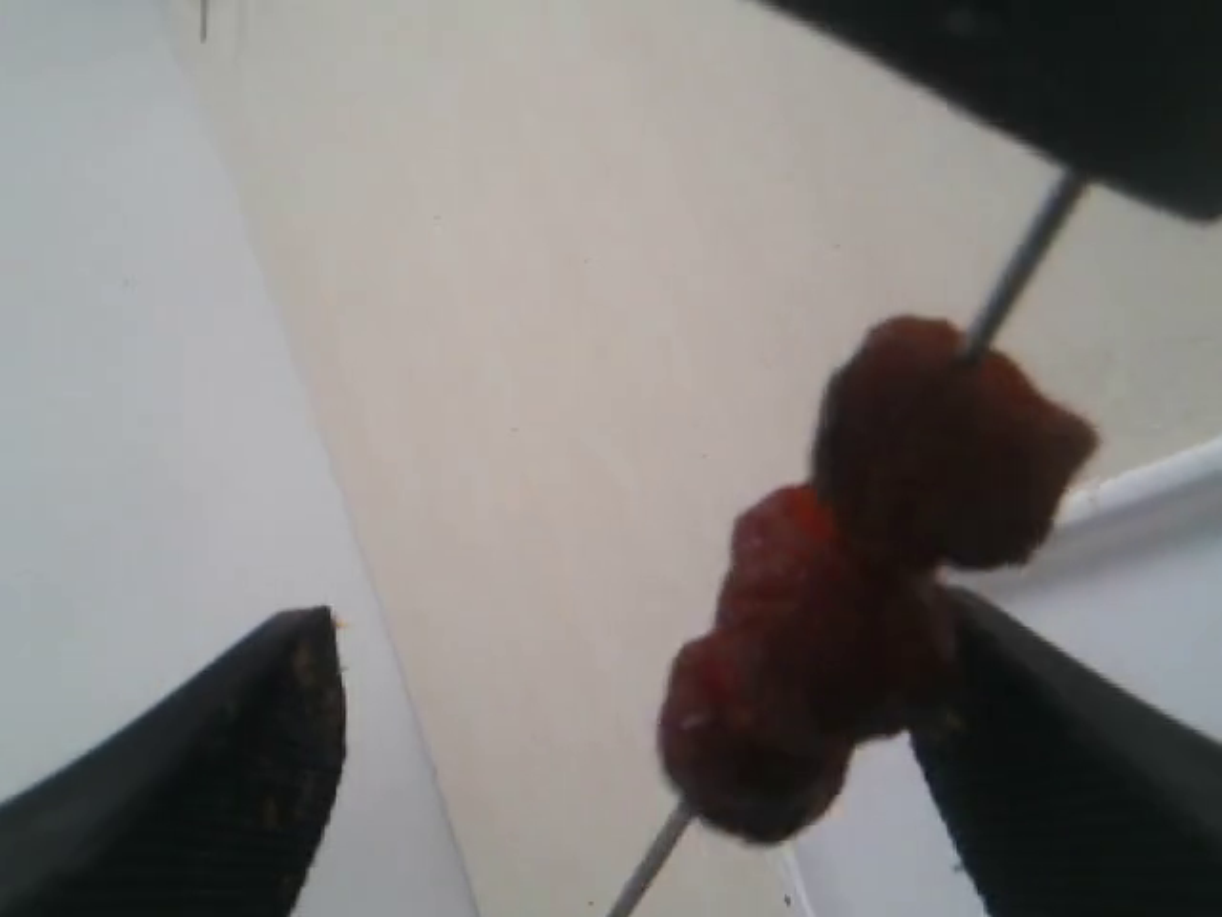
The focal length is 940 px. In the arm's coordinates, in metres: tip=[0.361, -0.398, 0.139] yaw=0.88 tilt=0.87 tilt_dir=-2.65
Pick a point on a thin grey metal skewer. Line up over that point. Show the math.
Thin grey metal skewer: pixel (659, 851)
Where the gripper would land: (1087, 525)
Gap right in the picture ~ -0.146 m
Gap up in the picture ~ -0.140 m
Picture right, in the arm's axes = (cos(yaw), sin(yaw)) = (cos(0.88), sin(0.88)) = (0.637, 0.771)
Picture up, in the arm's axes = (-sin(yaw), cos(yaw)) = (-0.771, 0.637)
Move = gap right * picture right + gap up * picture up = -0.146 * (0.637, 0.771) + (-0.140) * (-0.771, 0.637) = (0.015, -0.202) m
New position = tip + move = (0.361, -0.398) + (0.015, -0.202) = (0.376, -0.600) m
Distance to move = sqrt(0.015**2 + (-0.202)**2) = 0.203 m
Lined up already (within 0.02 m)? 0.203 >= 0.02, so no
